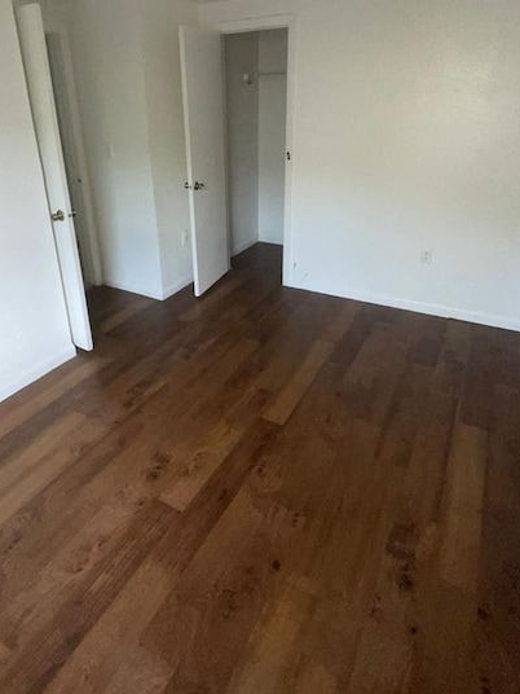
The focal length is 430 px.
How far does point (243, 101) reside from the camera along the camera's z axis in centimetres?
397

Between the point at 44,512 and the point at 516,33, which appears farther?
the point at 516,33

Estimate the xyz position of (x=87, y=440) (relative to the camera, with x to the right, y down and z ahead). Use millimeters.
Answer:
(-878, 444, 2184)

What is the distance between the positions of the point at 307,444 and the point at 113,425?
994 millimetres

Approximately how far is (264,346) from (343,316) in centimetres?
73

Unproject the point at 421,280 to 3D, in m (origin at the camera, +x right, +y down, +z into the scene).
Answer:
(1.17, -0.54, 3.28)

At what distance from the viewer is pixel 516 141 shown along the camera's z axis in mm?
2599

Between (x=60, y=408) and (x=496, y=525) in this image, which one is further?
(x=60, y=408)

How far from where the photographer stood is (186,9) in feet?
9.48

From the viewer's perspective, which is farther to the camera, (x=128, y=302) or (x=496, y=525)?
(x=128, y=302)

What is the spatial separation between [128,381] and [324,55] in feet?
8.44

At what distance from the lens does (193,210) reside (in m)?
3.14

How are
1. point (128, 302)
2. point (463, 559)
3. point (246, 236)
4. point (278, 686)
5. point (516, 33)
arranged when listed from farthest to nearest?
1. point (246, 236)
2. point (128, 302)
3. point (516, 33)
4. point (463, 559)
5. point (278, 686)

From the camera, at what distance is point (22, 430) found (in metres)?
2.23

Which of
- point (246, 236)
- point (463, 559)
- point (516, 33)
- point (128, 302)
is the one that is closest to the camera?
point (463, 559)

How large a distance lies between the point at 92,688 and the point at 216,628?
383 mm

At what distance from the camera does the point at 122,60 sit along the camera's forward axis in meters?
2.65

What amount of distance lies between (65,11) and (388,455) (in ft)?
11.8

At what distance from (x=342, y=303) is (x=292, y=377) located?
1.09 metres

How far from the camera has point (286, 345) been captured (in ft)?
9.73

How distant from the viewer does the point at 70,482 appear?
1.97m

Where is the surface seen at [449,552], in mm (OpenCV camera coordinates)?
(671, 711, 1802)

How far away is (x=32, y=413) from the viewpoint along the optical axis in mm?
2328
